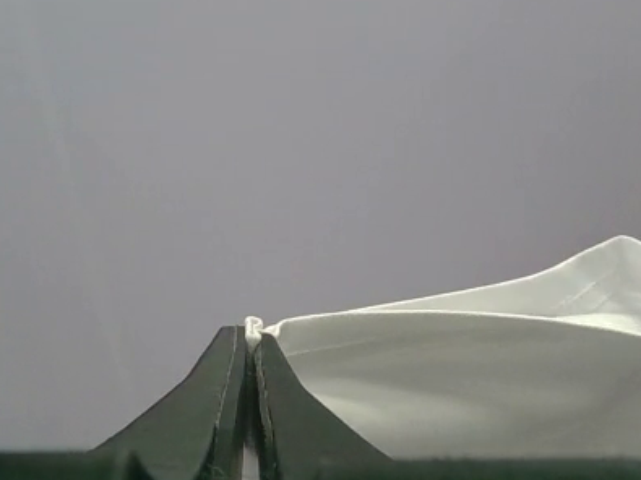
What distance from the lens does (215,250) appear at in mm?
743

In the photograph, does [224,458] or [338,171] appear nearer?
[224,458]

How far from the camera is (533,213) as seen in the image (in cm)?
93.8

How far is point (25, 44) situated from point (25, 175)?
13.0 cm

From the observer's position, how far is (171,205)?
0.708 m

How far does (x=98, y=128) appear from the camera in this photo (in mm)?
655

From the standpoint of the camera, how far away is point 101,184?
668 mm

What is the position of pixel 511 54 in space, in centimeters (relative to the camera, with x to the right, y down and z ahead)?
(24.4, -23.8, 85.7)

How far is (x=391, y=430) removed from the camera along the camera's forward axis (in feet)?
0.572

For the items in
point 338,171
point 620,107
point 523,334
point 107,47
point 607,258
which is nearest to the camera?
point 523,334

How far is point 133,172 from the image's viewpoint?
681mm

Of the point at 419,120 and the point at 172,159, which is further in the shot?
the point at 419,120

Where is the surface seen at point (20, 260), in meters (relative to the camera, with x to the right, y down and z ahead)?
(-0.320, 0.021, 0.648)

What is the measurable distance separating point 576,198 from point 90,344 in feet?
2.326

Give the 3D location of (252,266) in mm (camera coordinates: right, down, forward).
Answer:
(-83, 33, 768)

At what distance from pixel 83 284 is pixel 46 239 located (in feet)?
0.214

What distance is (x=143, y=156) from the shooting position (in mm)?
682

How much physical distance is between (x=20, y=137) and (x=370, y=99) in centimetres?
40.4

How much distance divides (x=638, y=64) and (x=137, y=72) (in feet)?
2.300

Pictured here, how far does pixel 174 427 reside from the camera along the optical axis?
0.086 meters

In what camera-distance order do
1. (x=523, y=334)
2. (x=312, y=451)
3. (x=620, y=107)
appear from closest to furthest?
(x=312, y=451)
(x=523, y=334)
(x=620, y=107)

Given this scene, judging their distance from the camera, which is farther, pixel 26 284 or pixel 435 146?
pixel 435 146

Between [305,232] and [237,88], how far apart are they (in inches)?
7.61
